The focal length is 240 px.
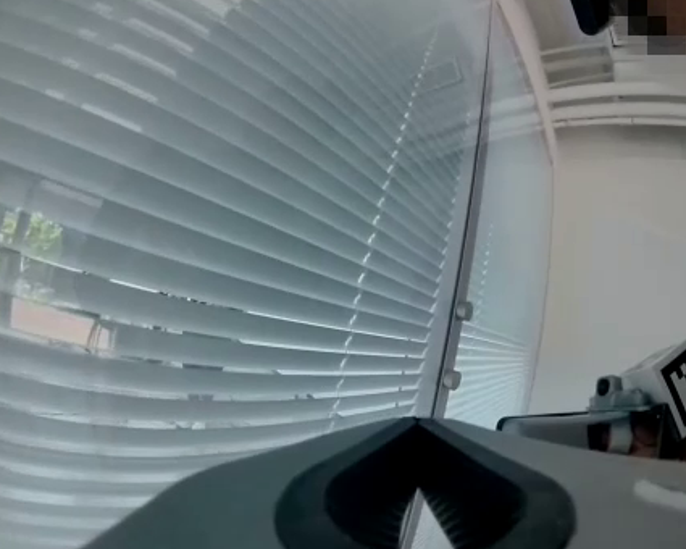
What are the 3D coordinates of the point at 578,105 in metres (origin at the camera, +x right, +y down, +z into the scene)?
(1.679, -1.401, 1.113)

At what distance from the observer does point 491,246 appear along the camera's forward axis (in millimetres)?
500

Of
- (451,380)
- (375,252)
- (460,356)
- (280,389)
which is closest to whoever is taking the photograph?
(280,389)

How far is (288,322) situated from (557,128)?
2.444 m

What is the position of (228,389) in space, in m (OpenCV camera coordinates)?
(-0.092, 0.085, 0.177)

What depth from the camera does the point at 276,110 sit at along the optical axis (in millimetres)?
198

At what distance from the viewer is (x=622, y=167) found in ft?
2.988

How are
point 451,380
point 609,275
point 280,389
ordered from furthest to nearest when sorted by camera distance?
point 609,275, point 451,380, point 280,389

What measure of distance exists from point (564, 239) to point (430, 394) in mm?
1477

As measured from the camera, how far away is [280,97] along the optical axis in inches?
7.78

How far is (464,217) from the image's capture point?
391mm

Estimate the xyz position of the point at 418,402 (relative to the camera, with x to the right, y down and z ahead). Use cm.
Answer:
(10.6, 19.4, 32.3)

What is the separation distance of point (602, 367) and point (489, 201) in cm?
118.5

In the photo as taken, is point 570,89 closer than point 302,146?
No

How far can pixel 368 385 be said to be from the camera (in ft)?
0.885

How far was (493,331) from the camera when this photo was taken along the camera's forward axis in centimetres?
52.4

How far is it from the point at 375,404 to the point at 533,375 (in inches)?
48.86

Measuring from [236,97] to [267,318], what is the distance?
17.8cm

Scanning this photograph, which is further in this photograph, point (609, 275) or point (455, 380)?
point (609, 275)

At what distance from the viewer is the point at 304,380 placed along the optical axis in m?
0.221

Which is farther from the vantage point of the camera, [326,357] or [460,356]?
[460,356]

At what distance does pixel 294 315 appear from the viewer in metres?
0.218

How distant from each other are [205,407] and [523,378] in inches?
44.93
